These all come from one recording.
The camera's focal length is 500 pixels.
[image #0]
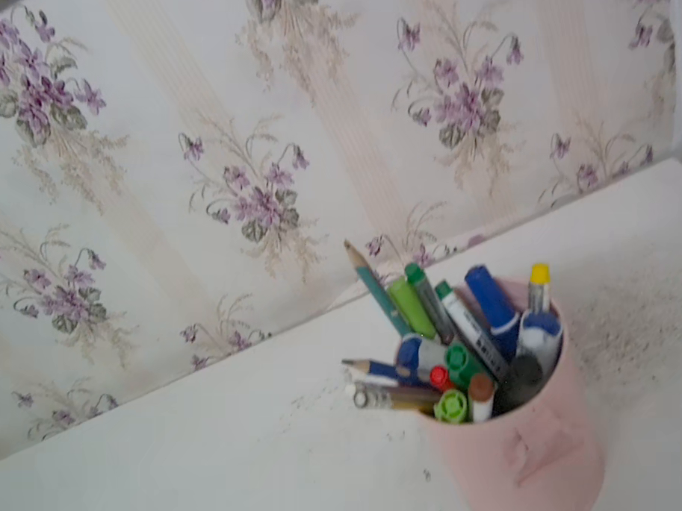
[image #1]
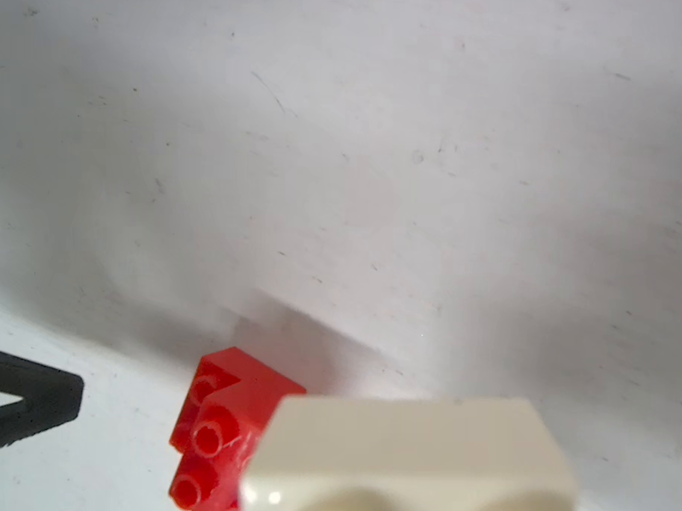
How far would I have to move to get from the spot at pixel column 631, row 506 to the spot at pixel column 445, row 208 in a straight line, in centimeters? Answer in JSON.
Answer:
{"estimate_cm": 10.2}
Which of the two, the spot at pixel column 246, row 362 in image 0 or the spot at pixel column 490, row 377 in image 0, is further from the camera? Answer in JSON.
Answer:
{"estimate": "spot at pixel column 246, row 362 in image 0"}
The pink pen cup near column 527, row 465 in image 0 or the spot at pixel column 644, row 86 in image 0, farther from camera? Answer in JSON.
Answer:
{"estimate": "spot at pixel column 644, row 86 in image 0"}
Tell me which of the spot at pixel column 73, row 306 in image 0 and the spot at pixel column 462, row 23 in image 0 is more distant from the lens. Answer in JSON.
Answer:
{"estimate": "spot at pixel column 73, row 306 in image 0"}
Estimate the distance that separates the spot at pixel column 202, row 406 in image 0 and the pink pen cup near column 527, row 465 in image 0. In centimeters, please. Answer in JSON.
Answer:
{"estimate_cm": 37.1}
